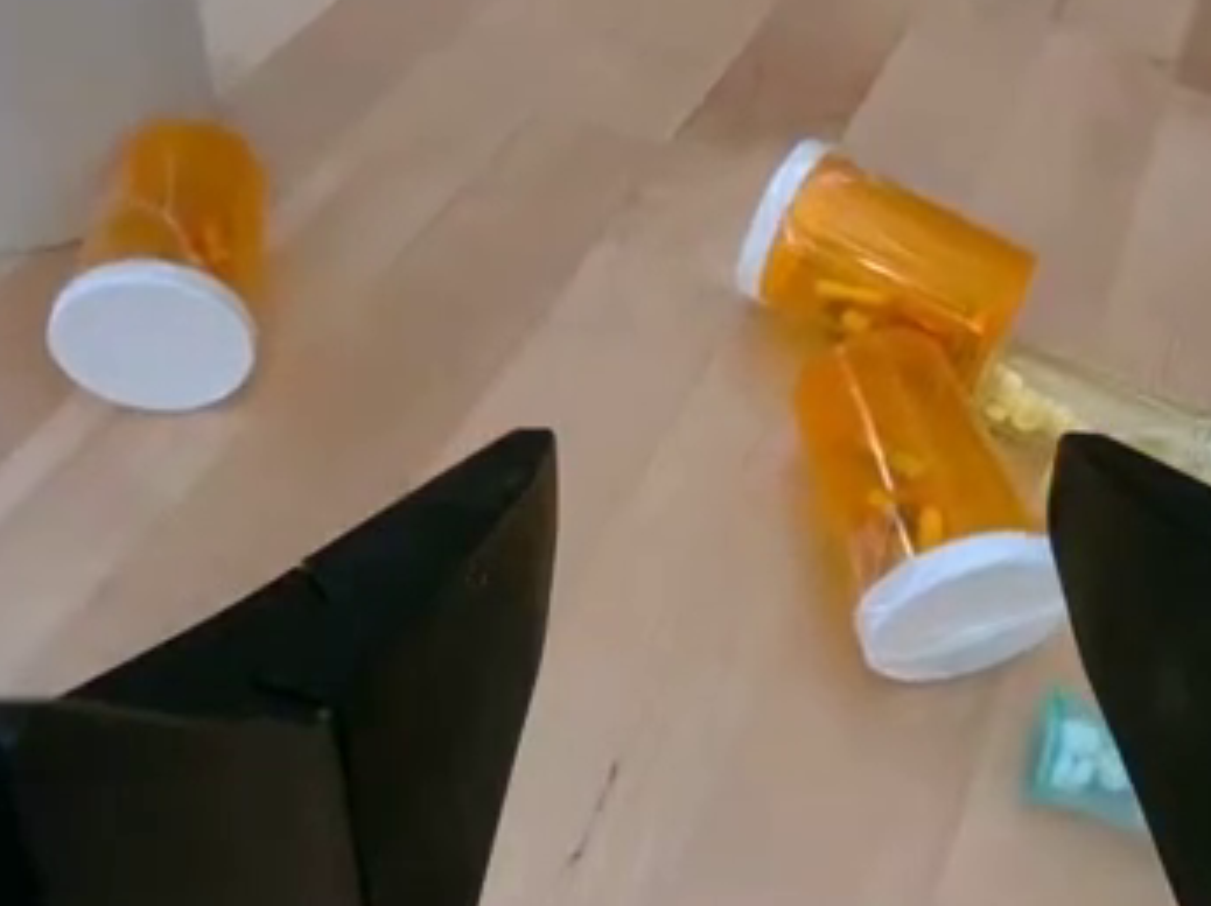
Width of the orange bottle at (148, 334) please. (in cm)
4.2 cm

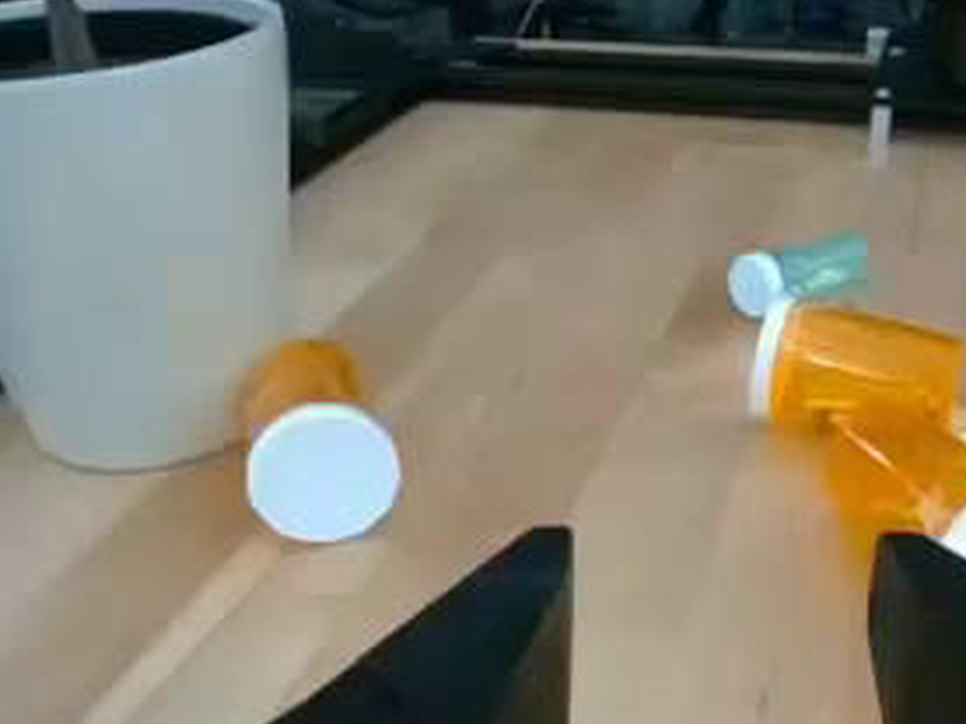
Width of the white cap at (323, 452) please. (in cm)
4.6 cm

